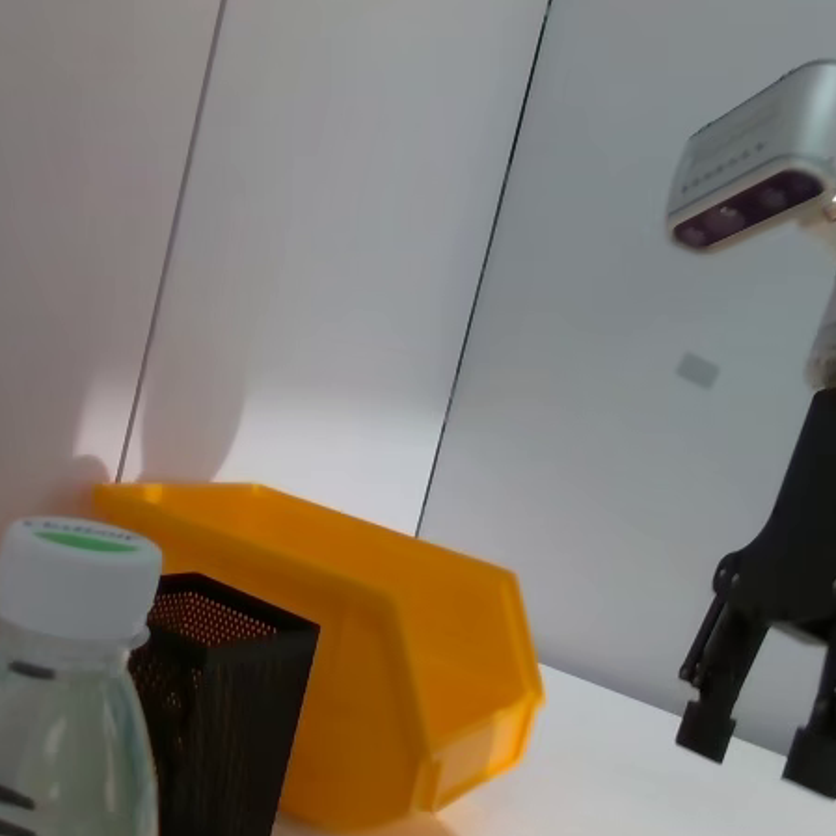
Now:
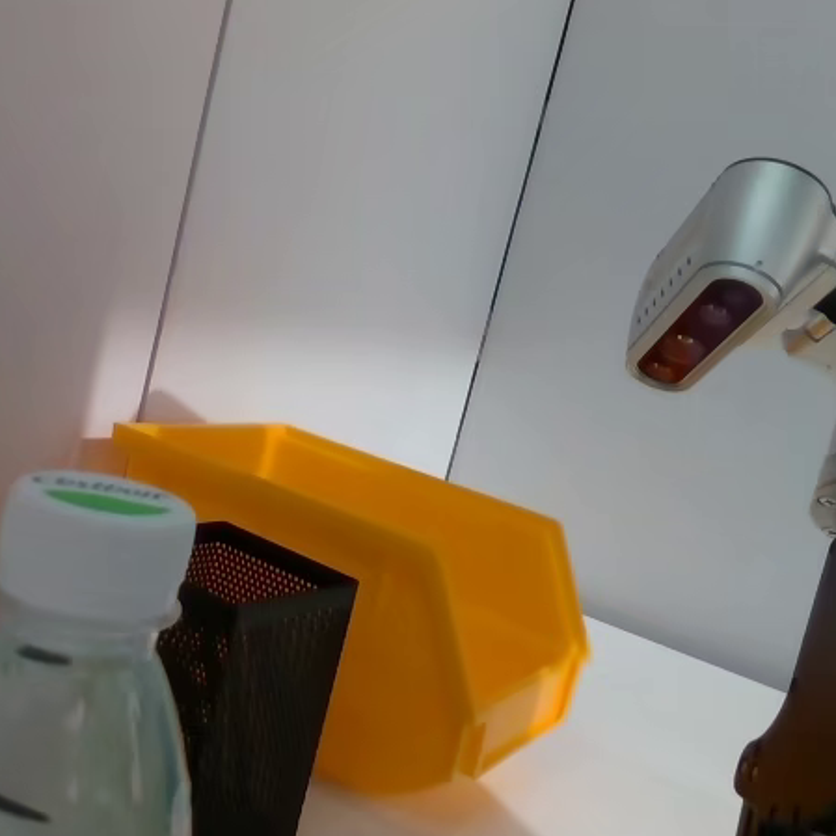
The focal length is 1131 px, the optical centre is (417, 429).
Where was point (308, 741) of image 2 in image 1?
[272, 777]
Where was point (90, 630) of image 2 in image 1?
[71, 648]
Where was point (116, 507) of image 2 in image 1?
[94, 545]
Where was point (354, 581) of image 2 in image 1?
[316, 626]
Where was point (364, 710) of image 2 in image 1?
[327, 750]
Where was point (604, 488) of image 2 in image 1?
[566, 543]
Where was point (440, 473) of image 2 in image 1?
[407, 531]
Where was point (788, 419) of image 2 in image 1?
[737, 476]
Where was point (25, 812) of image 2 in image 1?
[14, 799]
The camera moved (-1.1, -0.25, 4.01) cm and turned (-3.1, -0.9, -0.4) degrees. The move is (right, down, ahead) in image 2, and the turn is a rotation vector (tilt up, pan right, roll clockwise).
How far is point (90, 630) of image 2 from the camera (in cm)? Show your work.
In image 1: (71, 648)
Lens distortion: small
Corrected for the turn = (71, 648) rotated by (3.1, 0.9, 0.4) degrees = (92, 582)
Parallax in y = 582 - 630 = -48 px
Pixels from centre = 582 - 429 = 153 px
Depth = (focal length × move down - pixels from centre × move ahead) / parallax = (1131 × (-0.25) - 153 × 4.01) / (-48) = (-282.75 - 613.53) / (-48) = -896.28 / (-48) = 18.7 cm
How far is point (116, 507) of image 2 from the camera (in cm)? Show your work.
In image 1: (94, 545)
Lens distortion: small
Corrected for the turn = (94, 545) rotated by (3.1, 0.9, 0.4) degrees = (114, 481)
Parallax in y = 481 - 507 = -26 px
Pixels from centre = 481 - 429 = 52 px
Depth = (focal length × move down - pixels from centre × move ahead) / parallax = (1131 × (-0.25) - 52 × 4.01) / (-26) = (-282.75 - 208.52) / (-26) = -491.27 / (-26) = 18.9 cm
